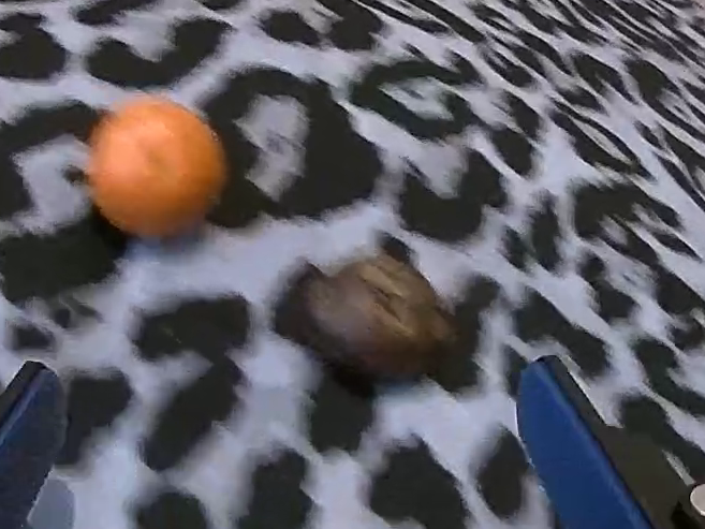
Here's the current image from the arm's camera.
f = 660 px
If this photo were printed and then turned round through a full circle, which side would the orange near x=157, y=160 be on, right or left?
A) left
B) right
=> A
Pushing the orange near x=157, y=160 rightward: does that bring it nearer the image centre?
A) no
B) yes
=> B
